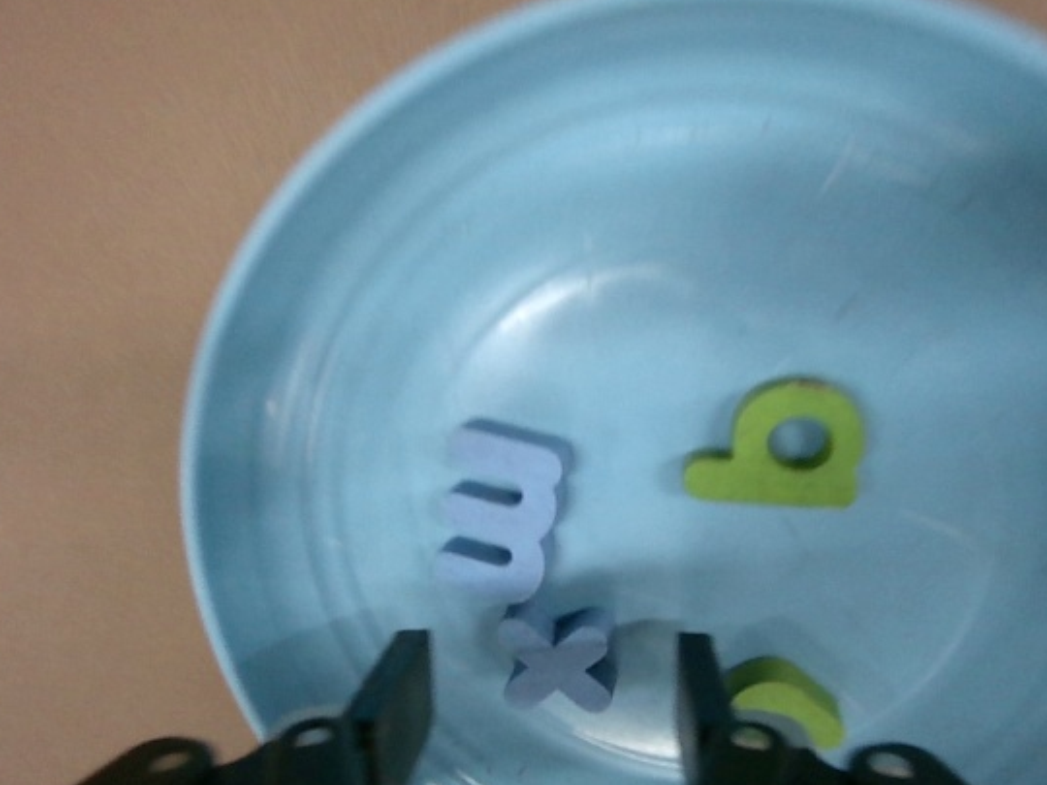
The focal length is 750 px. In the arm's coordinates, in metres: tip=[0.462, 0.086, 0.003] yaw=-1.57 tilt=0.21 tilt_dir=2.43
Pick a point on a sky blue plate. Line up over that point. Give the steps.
Sky blue plate: at (666, 192)
Spot straight below the gripper: (552, 691)
Offset right in the image ≈ 0.025 m
Offset up in the image ≈ 0.106 m
Image right, in the arm's axes = (cos(yaw), sin(yaw)) = (cos(-1.57), sin(-1.57)) = (0.001, -1.000)
Image up, in the arm's axes = (-sin(yaw), cos(yaw)) = (1.000, 0.001)
Move = offset right × image right + offset up × image up = 0.025 × (0.001, -1.000) + 0.106 × (1.000, 0.001) = (0.106, -0.025) m
New position = tip + move = (0.462, 0.086) + (0.106, -0.025) = (0.568, 0.061) m
Distance to move = √(0.106² + (-0.025)²) = 0.109 m
Lined up before the move (within 0.02 m)? 0.109 ≥ 0.02, so no
